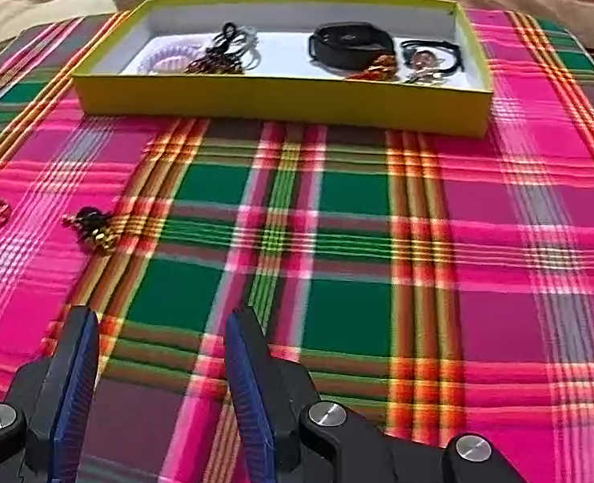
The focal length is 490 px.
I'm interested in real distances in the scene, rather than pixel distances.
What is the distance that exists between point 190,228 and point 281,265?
0.05m

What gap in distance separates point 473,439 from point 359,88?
0.23 m

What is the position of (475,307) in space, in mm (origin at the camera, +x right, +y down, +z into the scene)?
(81, 29, 208)

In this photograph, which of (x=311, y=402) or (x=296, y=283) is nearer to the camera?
(x=311, y=402)

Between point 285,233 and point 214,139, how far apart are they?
0.09 meters

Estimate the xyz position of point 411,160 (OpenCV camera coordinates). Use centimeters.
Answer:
(6.7, -4.4, 27.6)

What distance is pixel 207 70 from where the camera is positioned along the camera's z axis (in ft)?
1.07

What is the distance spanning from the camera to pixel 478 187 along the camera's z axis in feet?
0.85

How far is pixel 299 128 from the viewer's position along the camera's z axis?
0.30 metres

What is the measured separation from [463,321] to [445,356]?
0.02 metres

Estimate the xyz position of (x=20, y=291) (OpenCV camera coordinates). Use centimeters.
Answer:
(-13.2, 2.6, 21.1)

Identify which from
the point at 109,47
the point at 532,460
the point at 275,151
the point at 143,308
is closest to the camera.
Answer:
the point at 532,460

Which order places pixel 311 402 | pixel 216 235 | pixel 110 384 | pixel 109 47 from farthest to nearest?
pixel 109 47, pixel 216 235, pixel 110 384, pixel 311 402

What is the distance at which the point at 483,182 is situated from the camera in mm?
262

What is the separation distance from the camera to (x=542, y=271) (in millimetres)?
220

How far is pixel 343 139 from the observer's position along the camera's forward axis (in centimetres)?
29.2

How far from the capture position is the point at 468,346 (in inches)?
7.66

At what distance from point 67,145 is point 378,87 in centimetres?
20.4

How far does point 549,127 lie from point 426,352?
198 mm

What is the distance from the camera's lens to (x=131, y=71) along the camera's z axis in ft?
1.20

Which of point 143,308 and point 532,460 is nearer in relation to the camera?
point 532,460

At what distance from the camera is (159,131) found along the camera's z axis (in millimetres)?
303

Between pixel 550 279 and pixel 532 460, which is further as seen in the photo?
pixel 550 279
